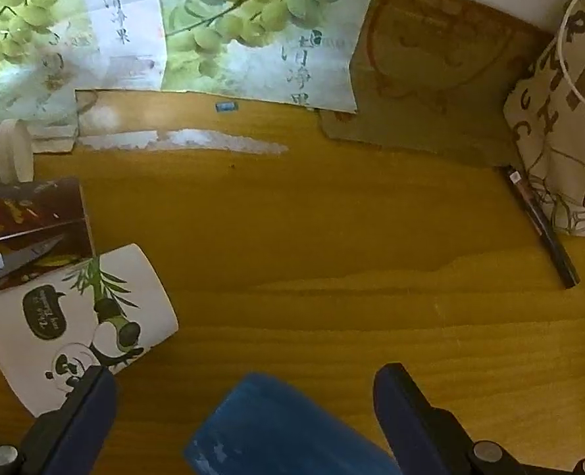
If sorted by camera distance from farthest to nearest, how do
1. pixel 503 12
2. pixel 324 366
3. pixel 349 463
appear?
pixel 503 12, pixel 324 366, pixel 349 463

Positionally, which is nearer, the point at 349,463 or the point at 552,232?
the point at 349,463

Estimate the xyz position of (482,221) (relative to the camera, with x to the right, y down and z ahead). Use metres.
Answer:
(0.143, -0.014, 0.282)

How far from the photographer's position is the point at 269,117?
291 millimetres

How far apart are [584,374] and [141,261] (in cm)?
32.1

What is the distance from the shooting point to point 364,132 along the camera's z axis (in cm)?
29.5

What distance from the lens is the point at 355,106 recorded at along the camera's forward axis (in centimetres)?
30.4

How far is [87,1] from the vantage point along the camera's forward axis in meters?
0.24

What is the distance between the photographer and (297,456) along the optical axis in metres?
0.14

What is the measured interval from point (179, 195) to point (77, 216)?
3.14 inches

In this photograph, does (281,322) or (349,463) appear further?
(281,322)

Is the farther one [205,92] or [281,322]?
[205,92]

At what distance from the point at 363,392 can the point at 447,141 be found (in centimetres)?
20.7

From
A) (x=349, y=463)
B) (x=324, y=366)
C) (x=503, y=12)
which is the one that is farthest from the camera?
(x=503, y=12)

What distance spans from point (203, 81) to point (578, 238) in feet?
1.13

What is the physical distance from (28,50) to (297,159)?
249 millimetres

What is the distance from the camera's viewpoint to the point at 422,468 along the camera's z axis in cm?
8.0

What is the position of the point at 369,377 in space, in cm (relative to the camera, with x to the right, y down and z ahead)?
(4.5, 7.9, 22.1)

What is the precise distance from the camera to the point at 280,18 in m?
0.28

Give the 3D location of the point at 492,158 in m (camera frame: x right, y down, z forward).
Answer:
(0.170, -0.068, 0.310)

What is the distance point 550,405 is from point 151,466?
26.5 cm

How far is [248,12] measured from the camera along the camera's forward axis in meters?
0.27

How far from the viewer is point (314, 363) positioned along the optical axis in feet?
0.72
